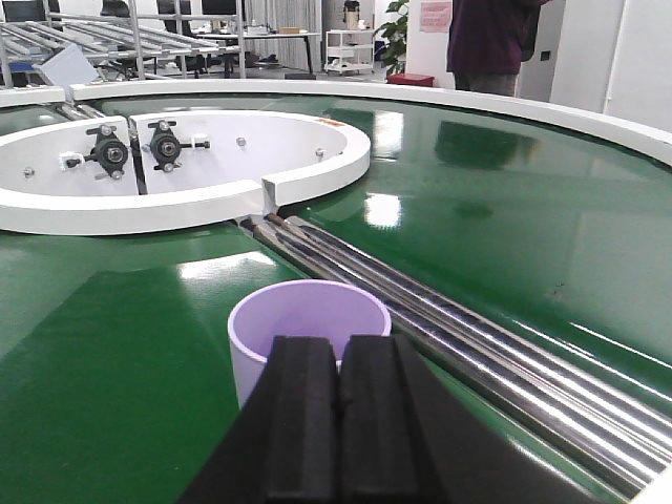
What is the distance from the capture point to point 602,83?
2.973 meters

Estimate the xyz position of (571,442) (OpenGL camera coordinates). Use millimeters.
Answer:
(142, -125, -314)

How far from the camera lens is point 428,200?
0.709 meters

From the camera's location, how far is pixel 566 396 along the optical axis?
1.151ft

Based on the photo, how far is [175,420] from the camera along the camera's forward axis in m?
0.329

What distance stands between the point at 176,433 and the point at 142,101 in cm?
133.2

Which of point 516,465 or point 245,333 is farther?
point 245,333

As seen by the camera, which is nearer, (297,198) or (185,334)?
(185,334)

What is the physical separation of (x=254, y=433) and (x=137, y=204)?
544mm

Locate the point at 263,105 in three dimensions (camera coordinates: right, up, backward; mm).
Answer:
(-193, 352, -1420)

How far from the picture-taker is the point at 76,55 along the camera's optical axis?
1.792 m

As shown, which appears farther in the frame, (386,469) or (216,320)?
(216,320)

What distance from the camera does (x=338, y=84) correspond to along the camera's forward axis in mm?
1541

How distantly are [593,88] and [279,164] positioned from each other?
2.594 meters

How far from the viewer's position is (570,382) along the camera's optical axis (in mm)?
364

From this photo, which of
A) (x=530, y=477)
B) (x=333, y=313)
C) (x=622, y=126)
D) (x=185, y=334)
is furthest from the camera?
(x=622, y=126)

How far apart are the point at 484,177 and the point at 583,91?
265.8 cm

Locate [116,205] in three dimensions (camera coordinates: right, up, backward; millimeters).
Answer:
(-241, 32, -581)

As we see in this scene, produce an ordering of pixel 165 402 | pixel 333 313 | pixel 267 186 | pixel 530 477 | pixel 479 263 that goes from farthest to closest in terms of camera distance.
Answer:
pixel 267 186, pixel 479 263, pixel 165 402, pixel 333 313, pixel 530 477

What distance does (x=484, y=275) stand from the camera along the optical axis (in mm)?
508

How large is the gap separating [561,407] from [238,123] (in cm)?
89.8

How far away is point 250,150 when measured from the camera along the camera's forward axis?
1.104 meters

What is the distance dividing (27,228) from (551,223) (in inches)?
23.84
